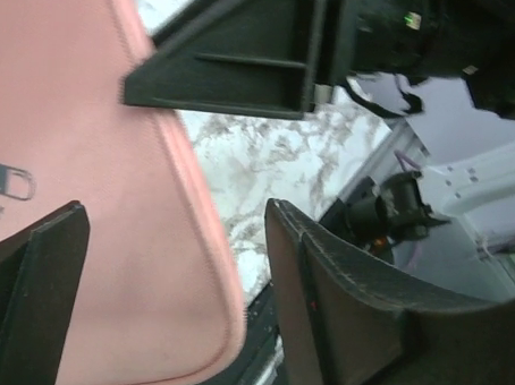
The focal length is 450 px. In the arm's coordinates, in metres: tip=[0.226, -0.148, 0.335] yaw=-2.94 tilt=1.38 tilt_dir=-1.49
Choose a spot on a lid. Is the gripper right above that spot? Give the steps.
Lid: pixel (57, 103)
Going straight down, the gripper lands at: (95, 259)
Offset right in the image ≈ -0.030 m
Offset up in the image ≈ 0.073 m
Image right, in the arm's axes = (cos(yaw), sin(yaw)) = (cos(-2.94), sin(-2.94)) = (-0.980, -0.200)
Image up, in the arm's axes = (-sin(yaw), cos(yaw)) = (0.200, -0.980)
Move = offset right × image right + offset up × image up = -0.030 × (-0.980, -0.200) + 0.073 × (0.200, -0.980) = (0.044, -0.066) m
Goal = tip + move = (0.226, -0.148) + (0.044, -0.066) = (0.270, -0.214) m
Distance to move = √(0.044² + (-0.066)²) = 0.079 m
Lined up (within 0.02 m)? 0.079 ≥ 0.02, so no
